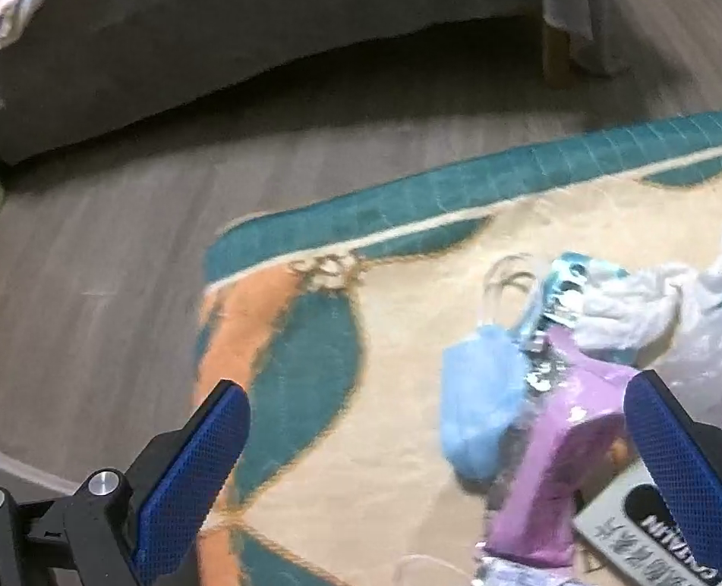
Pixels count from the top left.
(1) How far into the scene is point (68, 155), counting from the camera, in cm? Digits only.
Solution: 110
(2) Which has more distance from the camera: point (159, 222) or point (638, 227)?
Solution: point (159, 222)
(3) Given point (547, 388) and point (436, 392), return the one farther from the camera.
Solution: point (436, 392)
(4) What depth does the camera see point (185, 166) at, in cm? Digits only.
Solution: 85
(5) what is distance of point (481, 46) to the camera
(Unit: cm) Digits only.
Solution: 79
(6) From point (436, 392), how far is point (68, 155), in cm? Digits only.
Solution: 129
